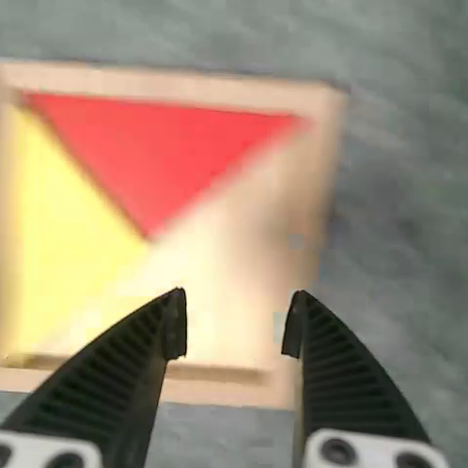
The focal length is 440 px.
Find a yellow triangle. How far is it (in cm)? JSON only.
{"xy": [72, 243], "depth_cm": 16.7}
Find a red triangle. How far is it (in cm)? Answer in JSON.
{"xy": [153, 155], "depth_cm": 15.8}
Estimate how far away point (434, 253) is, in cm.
17.1
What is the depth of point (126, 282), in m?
0.17
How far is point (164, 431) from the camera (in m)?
0.18
